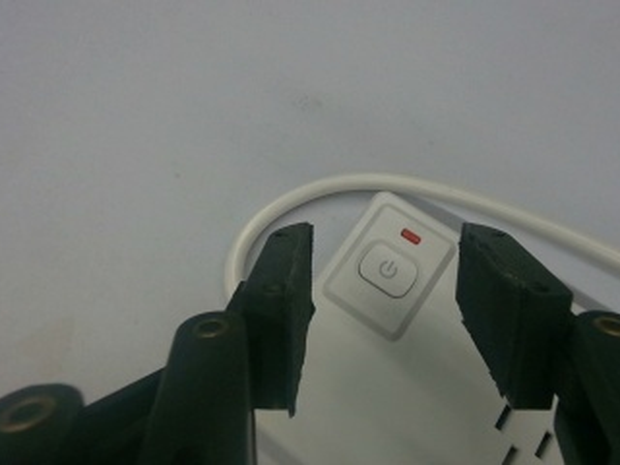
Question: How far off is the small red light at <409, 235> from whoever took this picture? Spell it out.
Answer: fourteen centimetres

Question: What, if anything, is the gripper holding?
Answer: The gripper doesn't appear to be holding anything.

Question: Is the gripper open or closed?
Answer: Open

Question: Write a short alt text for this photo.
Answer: A dark robot gripper hovers over a white power strip with a power button and a white cable on a pale surface.

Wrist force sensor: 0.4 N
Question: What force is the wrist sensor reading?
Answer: 0.4 N

